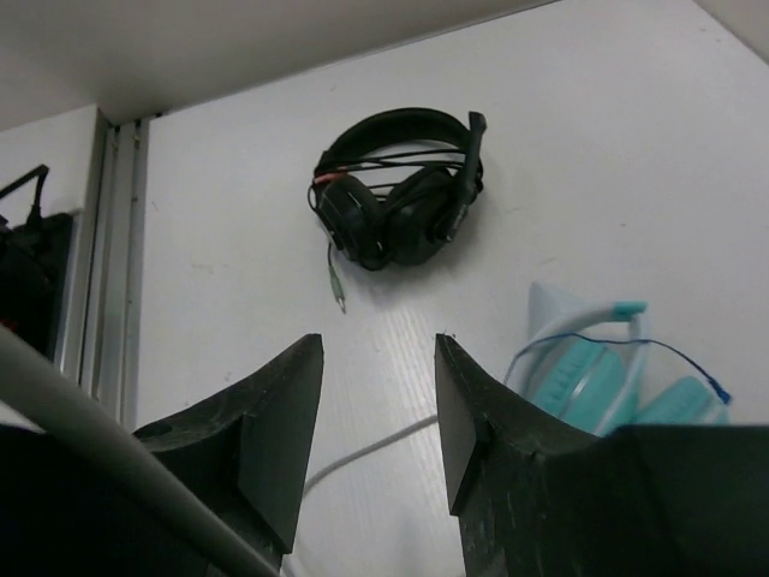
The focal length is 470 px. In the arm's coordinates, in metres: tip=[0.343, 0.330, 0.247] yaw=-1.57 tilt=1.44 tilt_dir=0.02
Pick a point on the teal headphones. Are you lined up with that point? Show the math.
Teal headphones: pixel (589, 390)
Spot straight below the gripper: (426, 480)
Gap right in the image ≈ 0.104 m
Gap up in the image ≈ 0.034 m
Image right, in the arm's axes = (cos(yaw), sin(yaw)) = (cos(-1.57), sin(-1.57)) = (0.001, -1.000)
Image up, in the arm's axes = (-sin(yaw), cos(yaw)) = (1.000, 0.001)
Move = gap right × image right + gap up × image up = 0.104 × (0.001, -1.000) + 0.034 × (1.000, 0.001) = (0.034, -0.104) m
Target = tip + move = (0.343, 0.330) + (0.034, -0.104) = (0.377, 0.226) m
Length of the move = √(0.034² + (-0.104)²) = 0.109 m
Lined up (within 0.02 m)? 0.109 ≥ 0.02, so no
